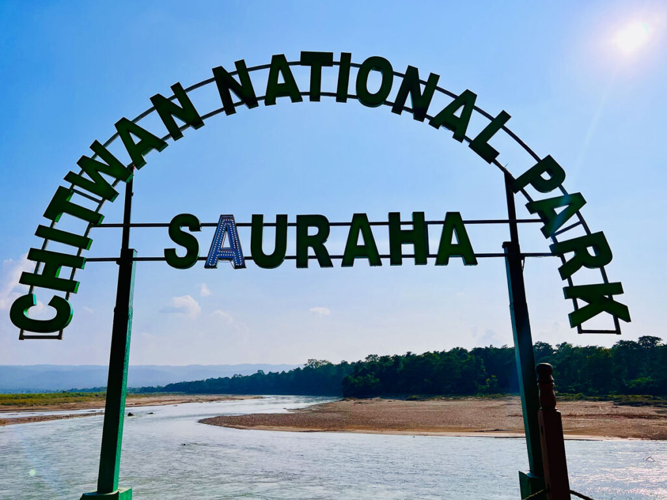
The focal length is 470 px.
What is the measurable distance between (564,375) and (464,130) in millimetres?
78767

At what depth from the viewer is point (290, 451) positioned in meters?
30.0

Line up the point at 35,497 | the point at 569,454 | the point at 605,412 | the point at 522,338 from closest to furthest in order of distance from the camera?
the point at 522,338, the point at 35,497, the point at 569,454, the point at 605,412

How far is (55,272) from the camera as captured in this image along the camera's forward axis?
9.93 metres

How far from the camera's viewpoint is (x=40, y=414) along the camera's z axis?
73.6m

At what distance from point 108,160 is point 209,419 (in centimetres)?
5543

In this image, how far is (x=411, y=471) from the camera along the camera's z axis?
23.2 m

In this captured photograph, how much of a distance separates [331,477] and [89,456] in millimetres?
17641

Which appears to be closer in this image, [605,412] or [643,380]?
[605,412]

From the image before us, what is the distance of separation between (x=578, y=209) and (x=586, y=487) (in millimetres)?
14524

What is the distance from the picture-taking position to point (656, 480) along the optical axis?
65.3 feet

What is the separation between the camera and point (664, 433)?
3409cm

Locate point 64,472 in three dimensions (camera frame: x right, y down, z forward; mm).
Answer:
(-14058, 11610, 24344)

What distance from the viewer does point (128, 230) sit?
10.3 m

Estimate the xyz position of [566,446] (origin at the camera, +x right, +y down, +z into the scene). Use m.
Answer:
(14.60, 12.31, 29.23)

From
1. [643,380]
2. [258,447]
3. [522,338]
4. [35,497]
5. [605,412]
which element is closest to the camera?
[522,338]

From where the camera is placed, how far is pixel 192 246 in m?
10.4

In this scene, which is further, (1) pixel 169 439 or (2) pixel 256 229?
(1) pixel 169 439

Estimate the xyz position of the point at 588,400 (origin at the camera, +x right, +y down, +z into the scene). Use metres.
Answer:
(34.72, 20.53, 63.50)

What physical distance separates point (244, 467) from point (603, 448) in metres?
21.6

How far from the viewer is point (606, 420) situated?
42.3m

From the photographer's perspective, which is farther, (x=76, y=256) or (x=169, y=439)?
(x=169, y=439)

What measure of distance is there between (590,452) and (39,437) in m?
42.8
